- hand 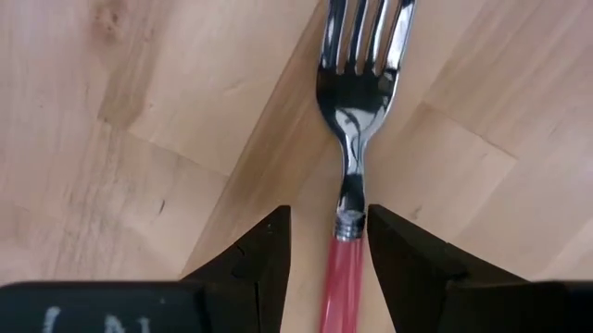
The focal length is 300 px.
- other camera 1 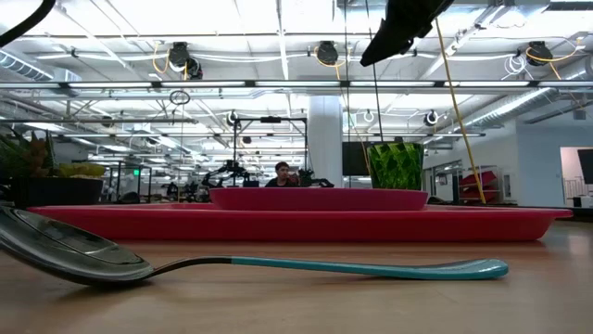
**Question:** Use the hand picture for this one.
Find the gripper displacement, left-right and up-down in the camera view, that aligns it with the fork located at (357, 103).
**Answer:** 0.9 cm to the right / 4.2 cm up.

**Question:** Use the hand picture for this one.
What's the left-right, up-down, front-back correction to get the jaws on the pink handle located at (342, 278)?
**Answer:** 0.7 cm to the right / 2.7 cm down / 0.1 cm forward.

